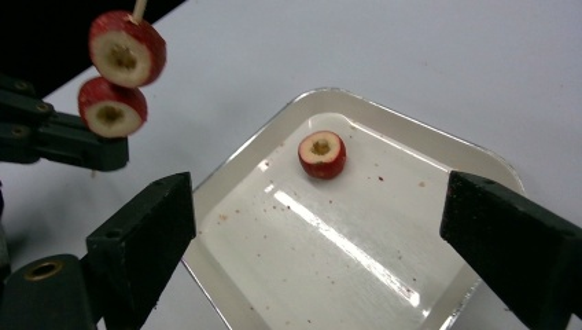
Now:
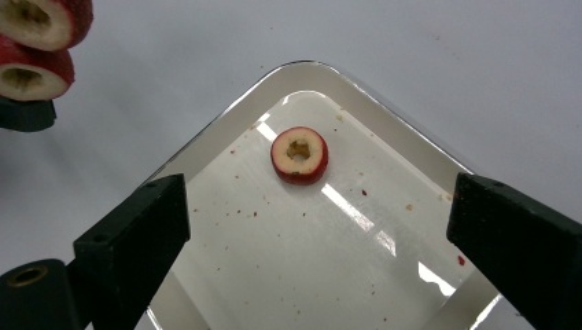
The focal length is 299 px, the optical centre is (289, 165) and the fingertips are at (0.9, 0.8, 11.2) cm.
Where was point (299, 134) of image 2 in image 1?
[320, 135]
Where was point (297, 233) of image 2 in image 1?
[325, 217]
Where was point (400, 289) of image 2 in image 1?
[422, 251]
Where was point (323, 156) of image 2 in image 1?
[341, 147]
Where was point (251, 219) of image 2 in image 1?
[285, 211]
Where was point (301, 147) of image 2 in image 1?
[322, 148]
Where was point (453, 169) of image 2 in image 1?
[458, 147]
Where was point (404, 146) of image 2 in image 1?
[409, 137]
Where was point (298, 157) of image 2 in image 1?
[320, 154]
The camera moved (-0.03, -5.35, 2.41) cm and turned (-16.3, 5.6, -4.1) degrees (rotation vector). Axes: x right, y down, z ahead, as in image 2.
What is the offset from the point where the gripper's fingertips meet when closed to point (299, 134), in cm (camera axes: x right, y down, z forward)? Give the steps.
Same point in image 1: (320, 135)
Lens distortion: small
Without the rotation = (320, 135) rotated by (16.3, -5.6, 4.1) degrees = (297, 46)
Parallax in y = 46 - 134 = -88 px
Pixels from centre = 46 - 165 = -119 px
Depth = (focal length * move down - pixels from centre * move ahead) / parallax = (299 * (-5.35) - (-119) * 2.41) / (-88) = (-1599.65 - (-286.79)) / (-88) = -1312.86 / (-88) = 14.9 cm
Right of the camera = (x - centre x) * depth / focal length = (299 - 289) * 14.9 / 299 = 0.5 cm
Down from the camera = (y - centre y) * depth / focal length = (134 - 165) * 14.9 / 299 = -1.5 cm
From the fingertips = (right, down, depth) - fingertips = (0.5, -1.5, 14.9) - (0.9, 0.8, 11.2) = (-0.4, -2.3, 3.7) cm
Would closing now pinch that exact spot? no
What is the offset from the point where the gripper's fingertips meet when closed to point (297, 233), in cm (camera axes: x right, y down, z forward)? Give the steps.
Same point in image 1: (325, 217)
Lens distortion: small
Without the rotation = (325, 217) rotated by (16.3, -5.6, 4.1) degrees = (295, 133)
Parallax in y = 133 - 233 = -100 px
Pixels from centre = 133 - 165 = -32 px
Depth = (focal length * move down - pixels from centre * move ahead) / parallax = (299 * (-5.35) - (-32) * 2.41) / (-100) = (-1599.65 - (-77.12)) / (-100) = -1522.53 / (-100) = 15.2 cm
Right of the camera = (x - centre x) * depth / focal length = (297 - 289) * 15.2 / 299 = 0.4 cm
Down from the camera = (y - centre y) * depth / focal length = (233 - 165) * 15.2 / 299 = 3.5 cm
From the fingertips = (right, down, depth) - fingertips = (0.4, 3.5, 15.2) - (0.9, 0.8, 11.2) = (-0.5, 2.7, 4.0) cm
Would closing now pinch that exact spot? no
